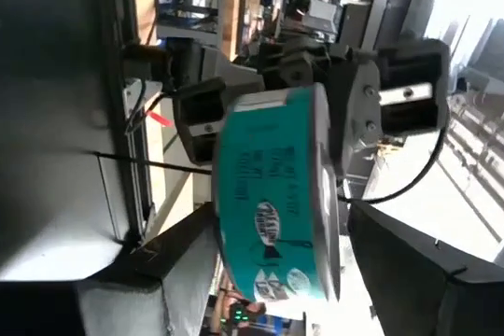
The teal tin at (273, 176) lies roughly 2.6 centimetres from the fingertips.
